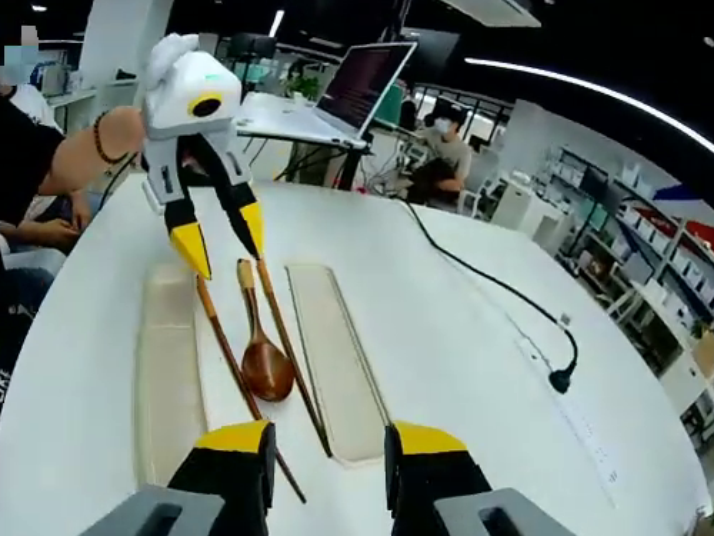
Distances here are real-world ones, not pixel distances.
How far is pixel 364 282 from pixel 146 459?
30.7 centimetres

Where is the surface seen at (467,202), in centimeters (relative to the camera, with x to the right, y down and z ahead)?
(89.0, -53.3, 226.5)

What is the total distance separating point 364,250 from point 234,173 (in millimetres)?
245

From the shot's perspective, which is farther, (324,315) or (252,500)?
(324,315)

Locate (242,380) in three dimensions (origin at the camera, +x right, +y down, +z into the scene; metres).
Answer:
(-0.088, 0.087, 0.208)

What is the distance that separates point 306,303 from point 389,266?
0.164 metres

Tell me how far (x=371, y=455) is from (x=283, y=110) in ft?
2.651

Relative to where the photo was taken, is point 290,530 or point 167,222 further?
point 167,222

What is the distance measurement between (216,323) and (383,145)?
1959 millimetres

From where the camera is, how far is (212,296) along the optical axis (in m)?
0.272

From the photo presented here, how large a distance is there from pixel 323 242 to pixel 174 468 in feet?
1.137

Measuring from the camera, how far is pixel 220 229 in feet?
1.233

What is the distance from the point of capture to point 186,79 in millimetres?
156

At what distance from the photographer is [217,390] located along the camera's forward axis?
7.62 inches

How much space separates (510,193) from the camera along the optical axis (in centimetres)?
295.2

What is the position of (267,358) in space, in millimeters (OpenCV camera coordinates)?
(-68, 69, 216)

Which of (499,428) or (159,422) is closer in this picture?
(159,422)

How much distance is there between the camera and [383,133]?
1.925 m

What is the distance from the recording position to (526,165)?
4.631 meters

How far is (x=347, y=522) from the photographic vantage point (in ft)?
0.465

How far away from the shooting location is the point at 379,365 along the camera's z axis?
0.271 metres

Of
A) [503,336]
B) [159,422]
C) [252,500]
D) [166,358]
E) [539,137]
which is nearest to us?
[252,500]

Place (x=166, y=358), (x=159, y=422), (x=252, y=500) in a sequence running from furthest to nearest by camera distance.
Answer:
(x=166, y=358)
(x=159, y=422)
(x=252, y=500)
